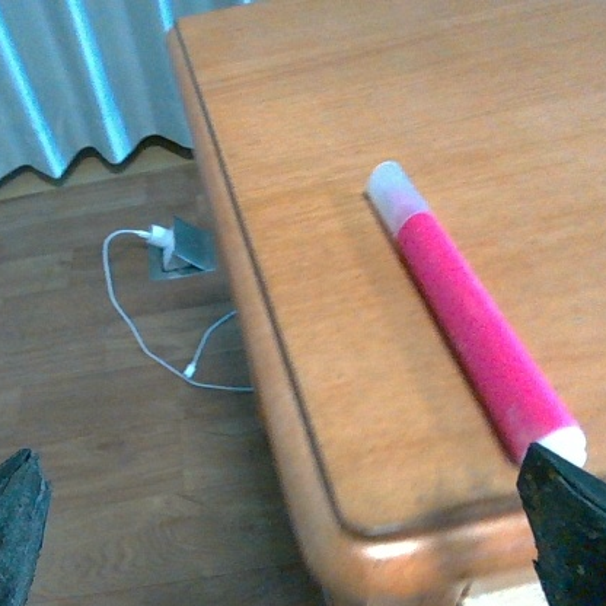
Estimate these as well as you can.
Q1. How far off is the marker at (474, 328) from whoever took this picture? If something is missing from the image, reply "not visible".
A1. 16.9 centimeters.

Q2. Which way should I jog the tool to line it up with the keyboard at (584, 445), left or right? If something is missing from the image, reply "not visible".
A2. not visible

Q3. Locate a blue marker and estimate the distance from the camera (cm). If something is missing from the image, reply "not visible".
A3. not visible

